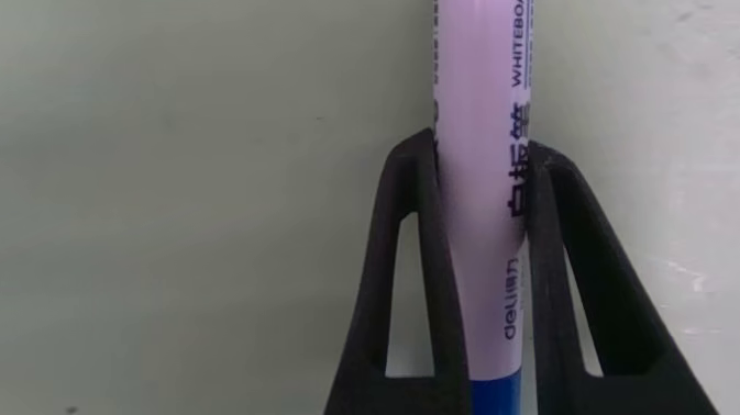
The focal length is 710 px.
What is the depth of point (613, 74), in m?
0.125
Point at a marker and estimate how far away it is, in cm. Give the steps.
Location: (481, 3)
Edge pixels: (435, 140), (528, 140)
Size in pixels = 528 - 435 = 93 px
Physical size: about 1.5 cm
Depth = focal length * physical size / size in pixels = 710 * 1.5 / 93 = 11.5 cm
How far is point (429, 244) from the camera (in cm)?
10.0
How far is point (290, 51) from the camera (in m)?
0.125
